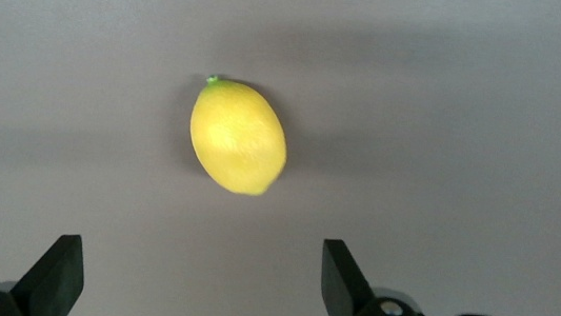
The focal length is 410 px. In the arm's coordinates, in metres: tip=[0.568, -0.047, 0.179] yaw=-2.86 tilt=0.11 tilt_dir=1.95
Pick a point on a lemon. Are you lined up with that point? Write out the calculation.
Lemon: pixel (238, 137)
Going straight down, the gripper lands at: (212, 155)
Gap right in the image ≈ 0.020 m
Gap up in the image ≈ 0.014 m
Image right, in the arm's axes = (cos(yaw), sin(yaw)) = (cos(-2.86), sin(-2.86)) = (-0.961, -0.278)
Image up, in the arm's axes = (-sin(yaw), cos(yaw)) = (0.278, -0.961)
Move = gap right × image right + gap up × image up = 0.020 × (-0.961, -0.278) + 0.014 × (0.278, -0.961) = (-0.015, -0.019) m
Goal = tip + move = (0.568, -0.047) + (-0.015, -0.019) = (0.553, -0.066) m
Distance to move = √((-0.015)² + (-0.019)²) = 0.024 m
Lined up (within 0.02 m)? 0.024 ≥ 0.02, so no
